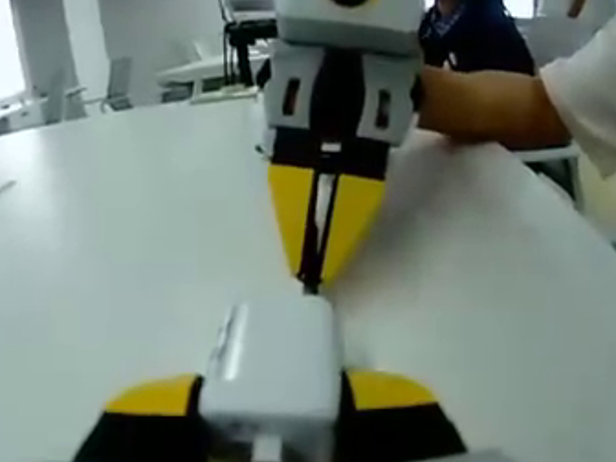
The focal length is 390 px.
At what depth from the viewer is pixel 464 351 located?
0.447 feet

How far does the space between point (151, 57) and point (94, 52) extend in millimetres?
871

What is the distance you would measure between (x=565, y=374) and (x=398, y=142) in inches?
5.10

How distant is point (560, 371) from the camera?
0.382ft

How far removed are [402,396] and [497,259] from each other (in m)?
0.120

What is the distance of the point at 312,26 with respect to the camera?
0.175 m

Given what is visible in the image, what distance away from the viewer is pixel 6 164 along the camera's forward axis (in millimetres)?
496

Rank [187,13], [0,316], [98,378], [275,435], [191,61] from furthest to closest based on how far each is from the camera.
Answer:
[187,13] > [191,61] > [0,316] > [98,378] > [275,435]

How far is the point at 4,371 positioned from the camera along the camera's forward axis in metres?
0.130

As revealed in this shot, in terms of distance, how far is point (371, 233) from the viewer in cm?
22.1

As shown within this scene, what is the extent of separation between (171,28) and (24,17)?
1.904 m

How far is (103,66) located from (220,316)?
4.769 metres

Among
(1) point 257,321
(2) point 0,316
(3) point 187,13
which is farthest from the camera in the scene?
(3) point 187,13

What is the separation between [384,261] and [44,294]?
191mm

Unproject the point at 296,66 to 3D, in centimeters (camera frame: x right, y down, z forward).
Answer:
(-0.5, -8.6, 19.0)

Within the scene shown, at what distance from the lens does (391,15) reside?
0.535 feet

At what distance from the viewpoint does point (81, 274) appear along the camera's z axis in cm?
20.3

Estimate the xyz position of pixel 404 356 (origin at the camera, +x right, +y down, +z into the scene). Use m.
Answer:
(0.037, 0.048, 0.139)

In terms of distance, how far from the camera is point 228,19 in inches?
29.15

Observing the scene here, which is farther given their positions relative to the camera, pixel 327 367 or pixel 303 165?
pixel 303 165

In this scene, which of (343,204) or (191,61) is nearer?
(343,204)

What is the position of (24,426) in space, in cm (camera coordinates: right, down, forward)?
(-10.6, 8.1, 10.6)

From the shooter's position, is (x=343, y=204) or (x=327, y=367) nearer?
(x=327, y=367)
